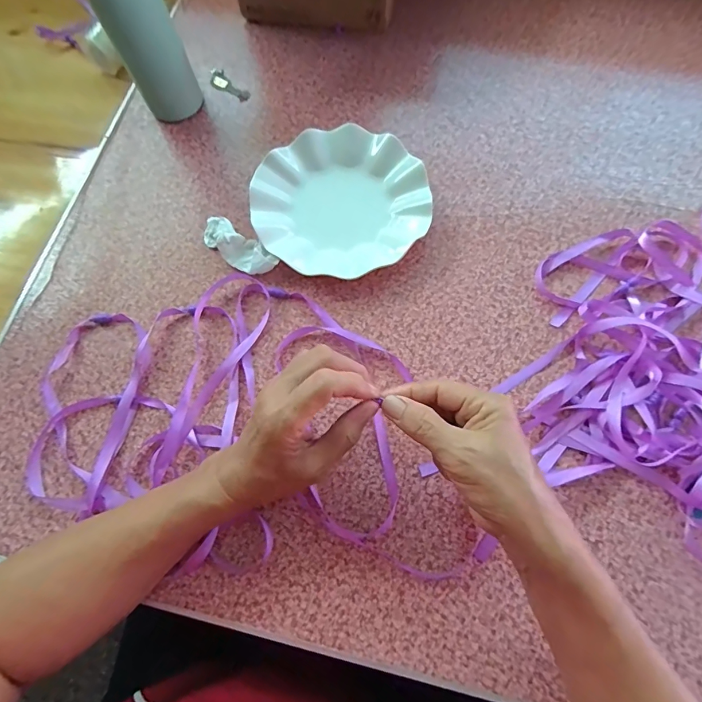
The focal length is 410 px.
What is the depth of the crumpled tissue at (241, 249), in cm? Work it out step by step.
Endpoints: (206, 220), (273, 268)
Actual span ≈ 8.6 cm
Apparent span = √((273 − 206)² + (268 − 220)²) = 82 px
Depth = focal length × actual span / apparent span = 410 × 8.6 / 82 = 43.0 cm
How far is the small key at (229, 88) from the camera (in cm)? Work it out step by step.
Endpoints: (212, 70), (247, 100)
Actual span ≈ 5.8 cm
Apparent span = √((247 − 212)² + (100 − 70)²) = 46 px
Depth = focal length × actual span / apparent span = 410 × 5.8 / 46 = 51.7 cm
